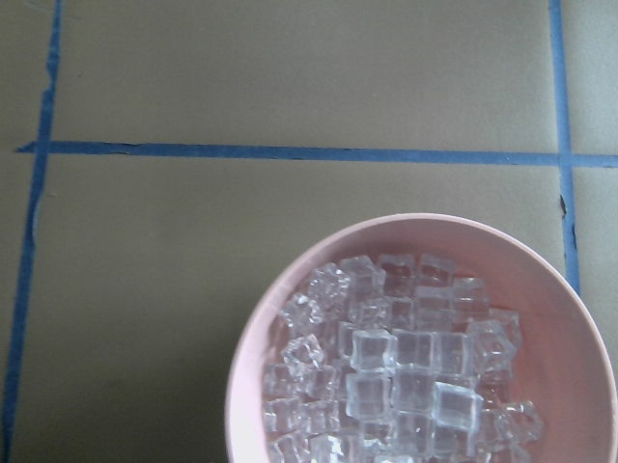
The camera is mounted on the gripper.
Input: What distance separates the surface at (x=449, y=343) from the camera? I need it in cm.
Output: 27.5
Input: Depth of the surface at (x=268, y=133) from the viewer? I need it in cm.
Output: 34.8
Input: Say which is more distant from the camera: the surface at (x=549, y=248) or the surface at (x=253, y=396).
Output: surface at (x=549, y=248)
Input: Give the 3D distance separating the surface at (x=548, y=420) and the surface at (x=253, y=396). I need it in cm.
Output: 18.0
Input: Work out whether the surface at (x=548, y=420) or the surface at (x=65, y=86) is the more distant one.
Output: surface at (x=65, y=86)
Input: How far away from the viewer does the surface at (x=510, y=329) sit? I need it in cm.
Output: 28.5
